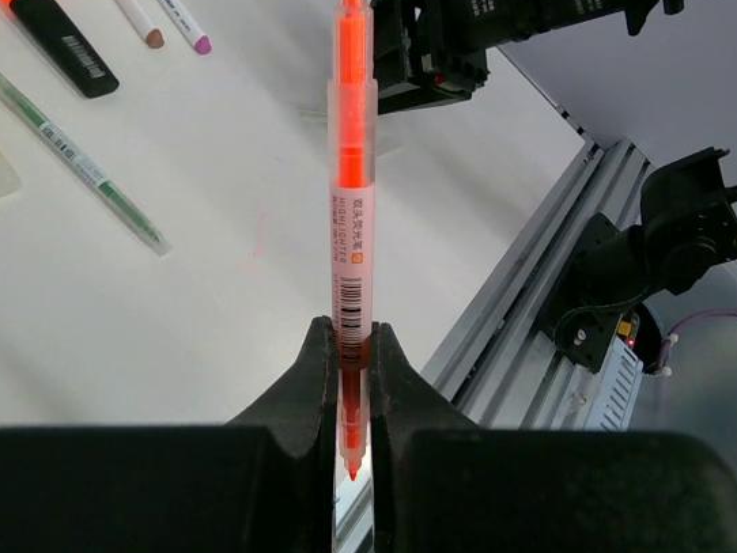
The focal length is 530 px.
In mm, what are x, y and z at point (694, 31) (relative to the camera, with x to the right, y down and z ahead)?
(382, -287, 611)

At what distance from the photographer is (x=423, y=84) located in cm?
35.2

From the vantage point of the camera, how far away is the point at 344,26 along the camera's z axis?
98 millimetres

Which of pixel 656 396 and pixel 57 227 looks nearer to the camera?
pixel 57 227

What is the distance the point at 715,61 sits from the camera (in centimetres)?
61.7

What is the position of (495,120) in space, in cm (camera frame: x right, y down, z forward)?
(13.7, -16.8, 56.7)

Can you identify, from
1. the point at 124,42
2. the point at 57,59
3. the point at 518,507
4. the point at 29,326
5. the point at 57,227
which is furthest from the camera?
the point at 124,42

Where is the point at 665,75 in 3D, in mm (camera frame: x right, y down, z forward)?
(371, -251, 652)

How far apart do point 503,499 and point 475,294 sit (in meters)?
0.400

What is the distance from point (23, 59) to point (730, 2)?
68.9cm

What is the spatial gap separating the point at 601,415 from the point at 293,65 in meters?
0.387

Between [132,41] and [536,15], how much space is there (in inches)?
10.74

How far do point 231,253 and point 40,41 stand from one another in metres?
0.178

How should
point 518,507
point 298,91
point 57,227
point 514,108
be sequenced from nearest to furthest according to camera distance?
point 518,507
point 57,227
point 298,91
point 514,108

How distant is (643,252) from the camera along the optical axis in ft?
1.431

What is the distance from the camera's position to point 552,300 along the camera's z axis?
1.512 feet

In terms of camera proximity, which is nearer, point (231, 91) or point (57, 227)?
point (57, 227)

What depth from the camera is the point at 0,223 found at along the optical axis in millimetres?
272

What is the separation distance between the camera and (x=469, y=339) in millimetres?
406

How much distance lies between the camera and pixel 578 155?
648 millimetres

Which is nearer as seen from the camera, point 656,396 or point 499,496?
point 499,496

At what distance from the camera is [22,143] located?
0.296 meters

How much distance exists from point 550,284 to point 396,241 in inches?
6.36
